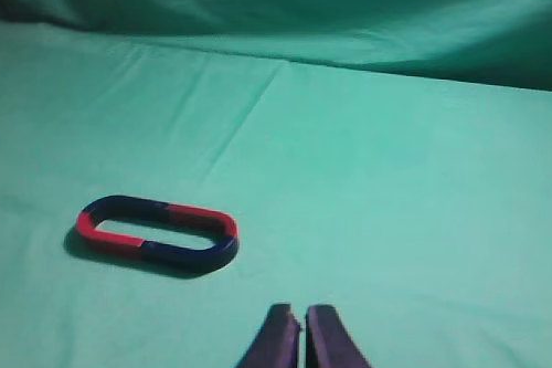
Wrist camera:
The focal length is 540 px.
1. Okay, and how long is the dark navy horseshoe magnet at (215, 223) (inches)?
About 6.0 inches, I think.
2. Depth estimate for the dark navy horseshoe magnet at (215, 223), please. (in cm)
It's roughly 49.8 centimeters from the lens.
